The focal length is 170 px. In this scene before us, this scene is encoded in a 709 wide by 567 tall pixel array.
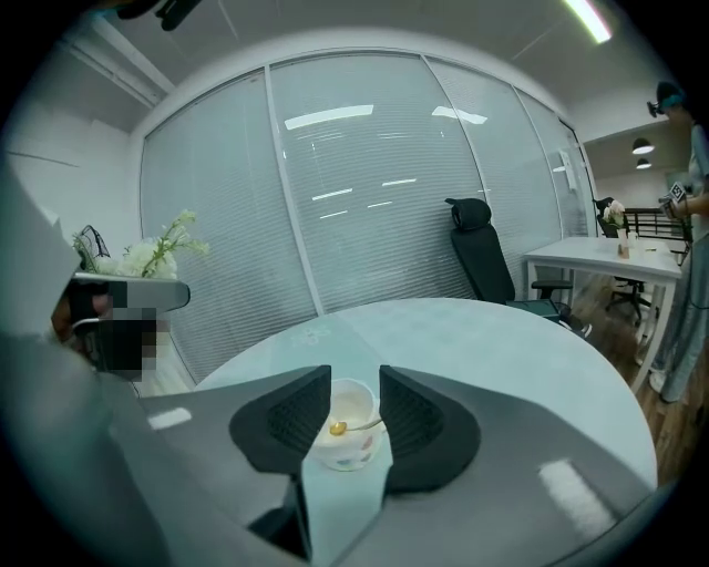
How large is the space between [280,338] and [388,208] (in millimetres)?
748

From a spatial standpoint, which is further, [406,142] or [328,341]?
[406,142]

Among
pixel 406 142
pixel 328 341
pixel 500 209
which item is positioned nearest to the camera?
pixel 328 341

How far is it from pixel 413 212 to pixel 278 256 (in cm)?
69.2

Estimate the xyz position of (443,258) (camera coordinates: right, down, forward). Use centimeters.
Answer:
(46.9, -13.0, 82.2)

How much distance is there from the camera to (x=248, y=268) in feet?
2.45

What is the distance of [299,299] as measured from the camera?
31.16 inches

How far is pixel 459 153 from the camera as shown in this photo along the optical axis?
2.406 feet

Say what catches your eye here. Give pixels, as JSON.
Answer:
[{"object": "cup", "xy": [348, 437]}]

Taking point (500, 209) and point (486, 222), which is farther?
point (500, 209)

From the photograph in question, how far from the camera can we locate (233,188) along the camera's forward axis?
2.211 ft

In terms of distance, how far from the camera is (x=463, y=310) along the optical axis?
476mm

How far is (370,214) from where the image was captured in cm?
75.4

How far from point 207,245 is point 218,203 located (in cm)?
22.7

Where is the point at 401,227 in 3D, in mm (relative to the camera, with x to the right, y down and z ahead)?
(227, -270, 777)

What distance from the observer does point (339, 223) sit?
2.459ft

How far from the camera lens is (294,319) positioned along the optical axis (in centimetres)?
80.3

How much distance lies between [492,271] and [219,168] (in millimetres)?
1488
